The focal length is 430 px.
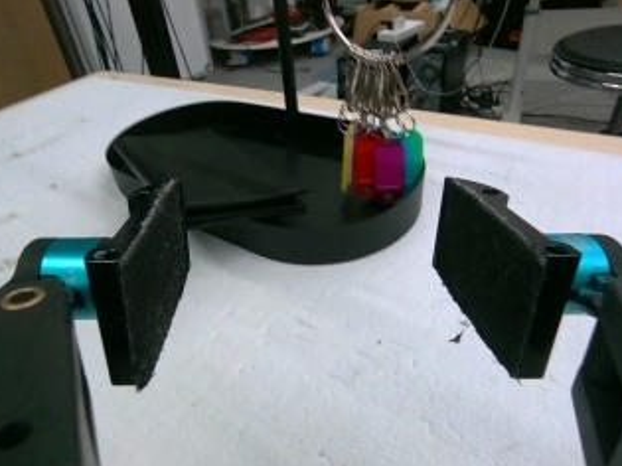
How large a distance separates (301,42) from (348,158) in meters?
2.75

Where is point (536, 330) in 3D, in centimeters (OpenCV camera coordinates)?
(4.0, 1.7, 7.9)

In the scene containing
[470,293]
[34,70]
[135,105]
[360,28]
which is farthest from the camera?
[360,28]

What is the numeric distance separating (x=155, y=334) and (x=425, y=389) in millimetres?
157

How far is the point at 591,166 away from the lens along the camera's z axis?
1.143ft

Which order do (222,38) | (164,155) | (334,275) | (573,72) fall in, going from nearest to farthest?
(334,275) < (164,155) < (573,72) < (222,38)

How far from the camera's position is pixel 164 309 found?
90 millimetres

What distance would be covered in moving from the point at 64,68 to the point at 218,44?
125.3 cm

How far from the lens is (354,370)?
21.7 centimetres

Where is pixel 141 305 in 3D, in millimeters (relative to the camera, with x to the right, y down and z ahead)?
(-32, 13, 78)

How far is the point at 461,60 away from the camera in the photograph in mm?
1770

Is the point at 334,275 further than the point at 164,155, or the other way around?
the point at 164,155

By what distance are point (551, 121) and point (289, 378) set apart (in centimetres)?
194.6

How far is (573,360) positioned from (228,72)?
2.84 m

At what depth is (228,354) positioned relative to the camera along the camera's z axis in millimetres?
228

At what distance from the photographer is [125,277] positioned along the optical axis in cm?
7.2

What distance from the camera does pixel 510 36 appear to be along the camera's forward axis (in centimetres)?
260.6

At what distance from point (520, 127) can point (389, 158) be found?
0.587ft

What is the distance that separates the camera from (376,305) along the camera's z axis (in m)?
0.25

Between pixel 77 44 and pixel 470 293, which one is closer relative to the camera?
pixel 470 293

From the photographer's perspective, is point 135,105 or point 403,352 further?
point 135,105

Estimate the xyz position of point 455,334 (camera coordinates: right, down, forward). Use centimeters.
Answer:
(7.4, 5.3, 23.0)

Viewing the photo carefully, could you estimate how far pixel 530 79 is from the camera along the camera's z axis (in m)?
2.13
